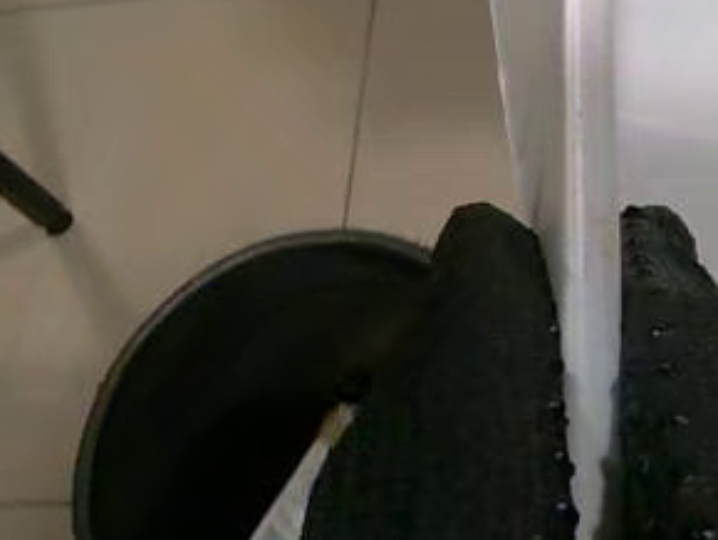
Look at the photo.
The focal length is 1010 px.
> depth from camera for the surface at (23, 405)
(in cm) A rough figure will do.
The surface at (23, 405) lies at roughly 91 cm from the camera.
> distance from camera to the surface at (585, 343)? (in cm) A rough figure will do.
In camera coordinates, the surface at (585, 343) has a depth of 7 cm.
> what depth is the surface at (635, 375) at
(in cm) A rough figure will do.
The range from the camera to the surface at (635, 375) is 7 cm.
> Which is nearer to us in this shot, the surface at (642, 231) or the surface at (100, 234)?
Of the surface at (100, 234) and the surface at (642, 231), the one nearer the lens is the surface at (642, 231).
